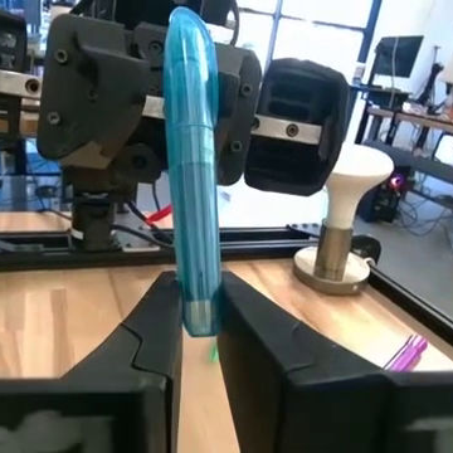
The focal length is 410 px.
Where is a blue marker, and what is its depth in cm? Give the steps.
Location: (189, 57)
Edge pixels: (169, 172), (214, 171)
Size in pixels = √((214 − 169)² + (172 − 171)²) = 45 px
Physical size ≈ 1.1 cm
Depth = focal length × physical size / size in pixels = 410 × 1.1 / 45 = 10.0 cm
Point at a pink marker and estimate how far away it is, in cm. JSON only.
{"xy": [404, 360], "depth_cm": 39.5}
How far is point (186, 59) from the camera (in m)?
0.098
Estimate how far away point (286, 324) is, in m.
0.075
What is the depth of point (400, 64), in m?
3.542
